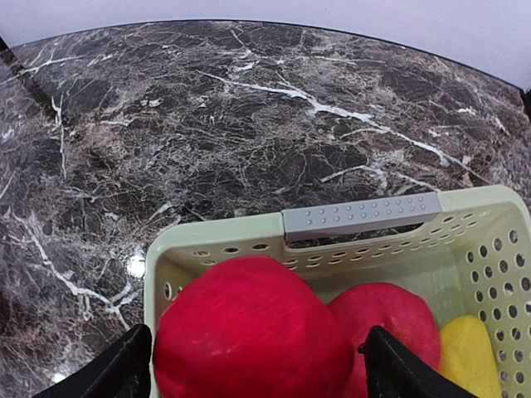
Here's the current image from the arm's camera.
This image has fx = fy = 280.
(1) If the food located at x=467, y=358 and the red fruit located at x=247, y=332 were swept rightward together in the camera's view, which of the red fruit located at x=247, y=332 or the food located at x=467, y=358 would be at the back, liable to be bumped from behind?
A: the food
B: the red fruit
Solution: B
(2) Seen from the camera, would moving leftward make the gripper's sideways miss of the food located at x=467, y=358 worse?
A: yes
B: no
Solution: A
